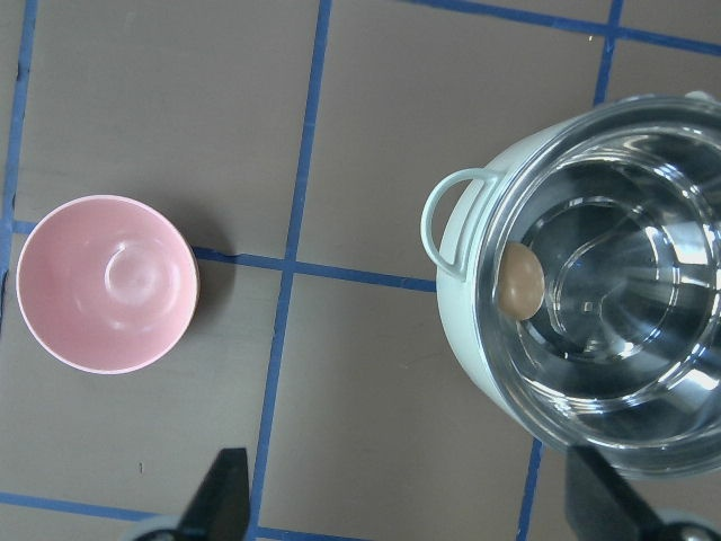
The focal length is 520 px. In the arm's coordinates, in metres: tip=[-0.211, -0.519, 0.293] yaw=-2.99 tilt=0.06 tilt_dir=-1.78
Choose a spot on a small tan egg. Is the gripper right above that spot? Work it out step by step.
Small tan egg: pixel (522, 284)
Where the gripper would land: (371, 321)
Error right in the image ≈ 0.107 m
Error up in the image ≈ 0.037 m
Image right, in the arm's axes = (cos(yaw), sin(yaw)) = (cos(-2.99), sin(-2.99)) = (-0.989, -0.151)
Image up, in the arm's axes = (-sin(yaw), cos(yaw)) = (0.151, -0.989)
Move = error right × image right + error up × image up = 0.107 × (-0.989, -0.151) + 0.037 × (0.151, -0.989) = (-0.100, -0.053) m
Target = tip + move = (-0.211, -0.519) + (-0.100, -0.053) = (-0.311, -0.572) m
Distance to move = √((-0.100)² + (-0.053)²) = 0.113 m
Lined up (within 0.02 m)? 0.113 ≥ 0.02, so no
